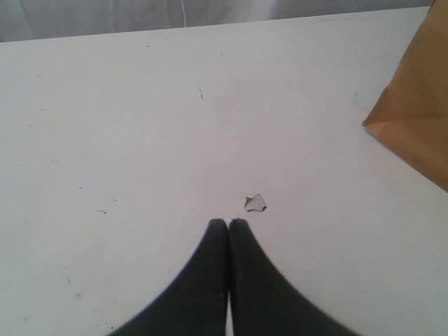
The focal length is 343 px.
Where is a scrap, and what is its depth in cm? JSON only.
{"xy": [255, 203], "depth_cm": 32.0}
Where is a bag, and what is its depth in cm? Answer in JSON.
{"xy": [416, 119], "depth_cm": 34.1}
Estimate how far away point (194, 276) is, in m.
0.08
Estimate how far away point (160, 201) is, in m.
0.32
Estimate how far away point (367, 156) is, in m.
0.37
